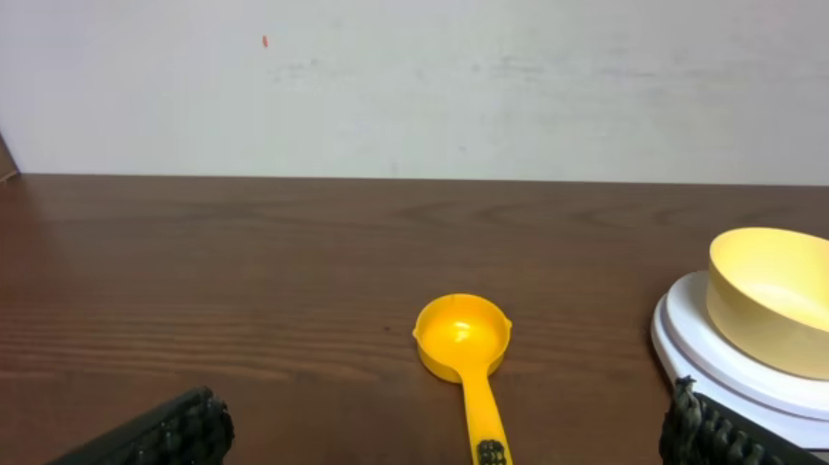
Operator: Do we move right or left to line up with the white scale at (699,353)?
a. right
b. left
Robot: a
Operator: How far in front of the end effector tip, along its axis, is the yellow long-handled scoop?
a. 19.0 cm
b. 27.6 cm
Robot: a
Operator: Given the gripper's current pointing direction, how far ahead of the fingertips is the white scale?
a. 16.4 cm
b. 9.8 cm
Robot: a
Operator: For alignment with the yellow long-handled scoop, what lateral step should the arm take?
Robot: right by 1.4 cm
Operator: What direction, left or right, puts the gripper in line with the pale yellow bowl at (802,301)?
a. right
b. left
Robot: a
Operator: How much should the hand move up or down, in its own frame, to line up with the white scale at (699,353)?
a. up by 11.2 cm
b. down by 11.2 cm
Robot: b
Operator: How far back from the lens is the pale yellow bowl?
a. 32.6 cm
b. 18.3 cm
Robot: a
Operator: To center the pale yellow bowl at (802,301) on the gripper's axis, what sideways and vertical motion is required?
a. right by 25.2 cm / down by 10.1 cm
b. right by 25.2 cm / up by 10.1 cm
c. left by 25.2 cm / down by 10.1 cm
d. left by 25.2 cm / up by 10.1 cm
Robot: a
